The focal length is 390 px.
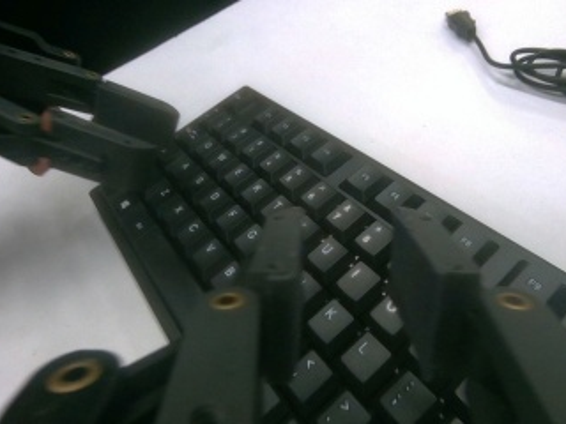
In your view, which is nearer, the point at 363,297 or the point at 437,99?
the point at 363,297

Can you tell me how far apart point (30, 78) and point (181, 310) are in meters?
0.136

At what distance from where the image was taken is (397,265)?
0.317ft

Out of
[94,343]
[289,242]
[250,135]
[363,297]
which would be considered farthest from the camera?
[250,135]

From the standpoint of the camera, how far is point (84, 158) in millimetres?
166

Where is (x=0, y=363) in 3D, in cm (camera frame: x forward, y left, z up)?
(20.3, 14.1, -7.6)

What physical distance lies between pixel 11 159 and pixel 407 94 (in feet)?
0.721

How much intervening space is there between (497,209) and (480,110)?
0.255ft

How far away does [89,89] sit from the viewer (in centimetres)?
20.5

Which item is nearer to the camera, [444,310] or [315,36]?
[444,310]

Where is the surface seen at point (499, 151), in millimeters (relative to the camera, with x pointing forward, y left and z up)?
(200, -118, 33)

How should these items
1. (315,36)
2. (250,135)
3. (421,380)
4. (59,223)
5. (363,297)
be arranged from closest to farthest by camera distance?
(421,380) < (363,297) < (250,135) < (59,223) < (315,36)

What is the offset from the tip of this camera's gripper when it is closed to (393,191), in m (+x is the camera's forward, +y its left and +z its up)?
(0.061, -0.033, 0.016)

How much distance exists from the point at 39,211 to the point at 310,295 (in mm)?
221

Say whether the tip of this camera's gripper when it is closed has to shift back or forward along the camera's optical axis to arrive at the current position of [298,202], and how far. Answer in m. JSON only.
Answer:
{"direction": "forward", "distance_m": 0.079}

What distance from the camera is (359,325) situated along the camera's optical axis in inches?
5.58

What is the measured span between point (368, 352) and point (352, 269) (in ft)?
0.112

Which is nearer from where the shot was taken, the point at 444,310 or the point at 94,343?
the point at 444,310

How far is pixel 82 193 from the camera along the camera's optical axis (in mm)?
278

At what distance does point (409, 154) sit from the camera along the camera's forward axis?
8.53 inches

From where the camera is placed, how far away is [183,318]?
0.551 feet

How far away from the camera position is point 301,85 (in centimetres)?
29.5

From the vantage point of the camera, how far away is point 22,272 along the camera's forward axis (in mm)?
243

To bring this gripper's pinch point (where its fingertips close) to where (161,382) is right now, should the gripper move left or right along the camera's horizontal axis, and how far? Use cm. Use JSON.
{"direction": "left", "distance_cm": 3.7}

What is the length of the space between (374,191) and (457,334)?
112 mm

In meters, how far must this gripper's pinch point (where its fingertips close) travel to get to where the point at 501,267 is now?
0.072

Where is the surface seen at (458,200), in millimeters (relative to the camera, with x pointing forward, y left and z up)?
(187, -89, 6)
